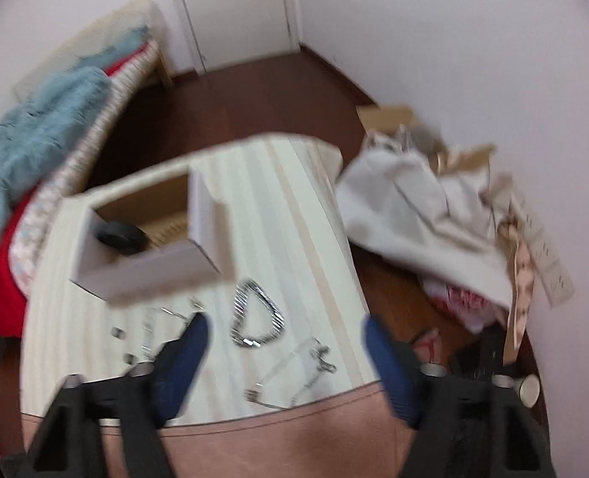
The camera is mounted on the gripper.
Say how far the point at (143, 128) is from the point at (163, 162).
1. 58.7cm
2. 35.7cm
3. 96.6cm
1.
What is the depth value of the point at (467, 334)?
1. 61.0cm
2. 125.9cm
1.
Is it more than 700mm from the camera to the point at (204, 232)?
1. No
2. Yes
1.
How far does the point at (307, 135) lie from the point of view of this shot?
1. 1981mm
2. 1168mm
2.
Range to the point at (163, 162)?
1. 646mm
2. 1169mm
2.
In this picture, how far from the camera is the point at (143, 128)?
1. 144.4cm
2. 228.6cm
1.
